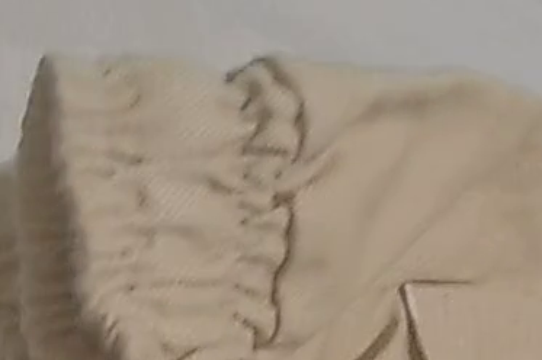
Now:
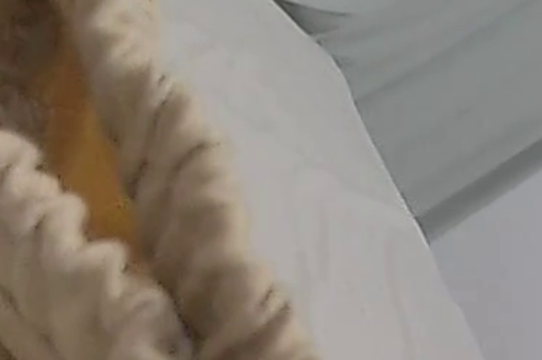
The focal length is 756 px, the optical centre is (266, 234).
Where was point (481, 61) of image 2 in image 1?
out of view
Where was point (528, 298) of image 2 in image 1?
out of view
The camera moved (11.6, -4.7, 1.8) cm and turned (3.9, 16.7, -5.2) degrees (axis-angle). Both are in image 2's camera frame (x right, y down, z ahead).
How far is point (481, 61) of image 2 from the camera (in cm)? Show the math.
Match in image 1: out of view, so can't triangulate
Estimated depth ≈ 178.1 cm
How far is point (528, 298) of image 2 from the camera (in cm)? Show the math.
Match in image 1: out of view, so can't triangulate
Estimated depth ≈ 209.4 cm
